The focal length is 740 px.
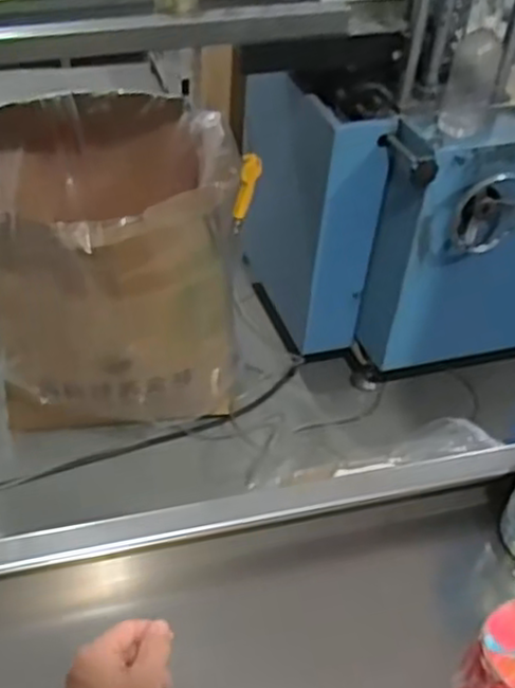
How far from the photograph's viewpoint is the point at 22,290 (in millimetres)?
1657

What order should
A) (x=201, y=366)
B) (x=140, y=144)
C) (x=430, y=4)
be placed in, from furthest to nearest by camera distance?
(x=140, y=144) → (x=201, y=366) → (x=430, y=4)

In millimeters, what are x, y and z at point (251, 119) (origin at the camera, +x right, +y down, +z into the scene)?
(-23, -608, 2133)

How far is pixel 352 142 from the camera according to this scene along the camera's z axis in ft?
5.835

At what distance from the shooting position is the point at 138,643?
1.711 ft

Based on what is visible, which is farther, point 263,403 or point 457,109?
point 263,403

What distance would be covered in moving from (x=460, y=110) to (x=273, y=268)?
2.489 ft

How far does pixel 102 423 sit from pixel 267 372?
0.552 metres

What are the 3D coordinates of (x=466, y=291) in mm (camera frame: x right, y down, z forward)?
(501, -120, 1881)

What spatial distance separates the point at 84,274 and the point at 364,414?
0.980 meters

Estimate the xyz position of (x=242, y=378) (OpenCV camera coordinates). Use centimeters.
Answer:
(-4.3, 9.8, 208.9)

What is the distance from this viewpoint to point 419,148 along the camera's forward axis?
169.3 centimetres

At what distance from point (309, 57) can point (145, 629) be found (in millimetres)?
1598

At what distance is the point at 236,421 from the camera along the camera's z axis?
2.107m

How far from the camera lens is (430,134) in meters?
1.690

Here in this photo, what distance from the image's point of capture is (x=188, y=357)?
1.814m

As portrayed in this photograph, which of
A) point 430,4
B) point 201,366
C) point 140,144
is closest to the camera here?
point 430,4

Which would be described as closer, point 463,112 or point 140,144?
point 463,112

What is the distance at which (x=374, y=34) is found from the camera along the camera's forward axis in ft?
5.504

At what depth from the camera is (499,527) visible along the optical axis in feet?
2.375

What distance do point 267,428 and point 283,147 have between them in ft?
2.440

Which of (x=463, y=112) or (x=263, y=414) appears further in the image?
(x=263, y=414)

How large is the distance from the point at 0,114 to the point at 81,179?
10.26 inches
